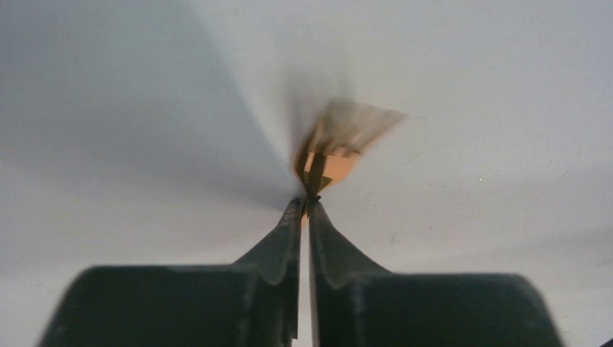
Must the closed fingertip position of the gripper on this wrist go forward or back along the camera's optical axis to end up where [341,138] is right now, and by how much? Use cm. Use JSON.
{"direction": "back", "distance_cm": 3.1}

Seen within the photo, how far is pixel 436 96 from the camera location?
0.106m

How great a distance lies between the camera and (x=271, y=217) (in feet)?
0.512

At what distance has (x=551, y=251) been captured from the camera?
7.49 inches

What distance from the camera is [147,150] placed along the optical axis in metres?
0.123

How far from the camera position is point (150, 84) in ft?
0.333

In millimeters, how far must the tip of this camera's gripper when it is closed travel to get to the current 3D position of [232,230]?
45

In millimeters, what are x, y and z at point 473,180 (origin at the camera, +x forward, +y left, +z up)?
(139, -74, -3)

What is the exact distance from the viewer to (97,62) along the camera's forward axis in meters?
0.096

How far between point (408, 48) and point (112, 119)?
0.342 ft

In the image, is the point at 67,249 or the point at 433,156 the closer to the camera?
the point at 433,156

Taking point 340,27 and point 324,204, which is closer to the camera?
point 340,27

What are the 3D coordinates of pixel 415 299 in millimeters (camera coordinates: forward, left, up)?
(31, -11, -13)

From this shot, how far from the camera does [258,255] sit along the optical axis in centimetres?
8.5

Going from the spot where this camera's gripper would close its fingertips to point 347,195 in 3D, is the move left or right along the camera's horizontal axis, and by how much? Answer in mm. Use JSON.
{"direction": "right", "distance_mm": 19}

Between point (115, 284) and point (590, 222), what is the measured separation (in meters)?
0.218

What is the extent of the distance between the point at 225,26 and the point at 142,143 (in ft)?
0.197

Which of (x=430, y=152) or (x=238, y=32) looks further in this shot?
(x=430, y=152)

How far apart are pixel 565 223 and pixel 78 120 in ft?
0.767

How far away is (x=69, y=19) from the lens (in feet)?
0.283

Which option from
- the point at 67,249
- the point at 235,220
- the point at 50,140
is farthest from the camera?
the point at 67,249

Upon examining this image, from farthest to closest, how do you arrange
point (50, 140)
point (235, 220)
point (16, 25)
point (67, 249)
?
point (67, 249) → point (235, 220) → point (50, 140) → point (16, 25)

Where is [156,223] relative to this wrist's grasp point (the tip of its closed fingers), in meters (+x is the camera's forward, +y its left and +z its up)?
(0.011, 0.077, -0.009)

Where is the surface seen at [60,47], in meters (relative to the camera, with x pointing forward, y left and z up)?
(0.092, 0.074, 0.038)

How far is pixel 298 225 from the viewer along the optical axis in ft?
0.375

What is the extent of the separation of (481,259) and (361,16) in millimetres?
174

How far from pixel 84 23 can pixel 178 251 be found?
0.130 meters
